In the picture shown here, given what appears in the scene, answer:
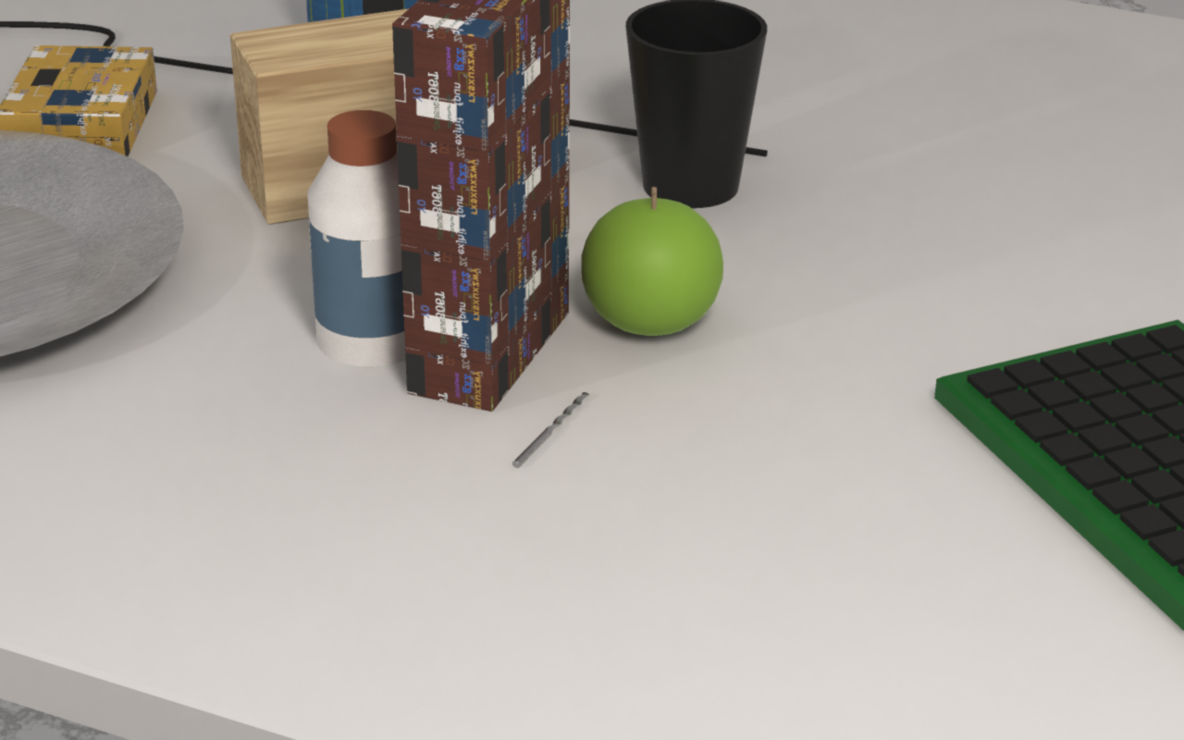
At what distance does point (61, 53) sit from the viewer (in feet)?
4.114

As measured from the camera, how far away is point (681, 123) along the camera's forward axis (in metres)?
1.132

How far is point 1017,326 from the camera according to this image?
3.487 ft

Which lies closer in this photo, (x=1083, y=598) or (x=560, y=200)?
(x=1083, y=598)

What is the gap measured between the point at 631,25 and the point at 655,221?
15.6 centimetres

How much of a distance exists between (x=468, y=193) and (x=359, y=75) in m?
0.201

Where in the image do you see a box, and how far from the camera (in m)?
(82, 94), 1.208 m

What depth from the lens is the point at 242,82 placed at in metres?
1.136

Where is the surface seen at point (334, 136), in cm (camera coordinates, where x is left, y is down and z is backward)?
(11.2, -10.1, -98.4)

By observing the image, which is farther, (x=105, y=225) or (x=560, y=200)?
(x=105, y=225)

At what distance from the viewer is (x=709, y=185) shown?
1.155 meters

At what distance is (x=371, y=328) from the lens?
3.337ft

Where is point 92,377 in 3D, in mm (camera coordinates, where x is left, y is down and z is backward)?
(225, 4, -1017)

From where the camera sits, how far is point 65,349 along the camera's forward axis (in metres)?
1.038

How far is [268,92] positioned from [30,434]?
22.4 centimetres

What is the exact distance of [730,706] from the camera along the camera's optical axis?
0.828 meters

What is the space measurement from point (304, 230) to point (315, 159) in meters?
0.036

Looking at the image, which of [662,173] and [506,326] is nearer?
[506,326]
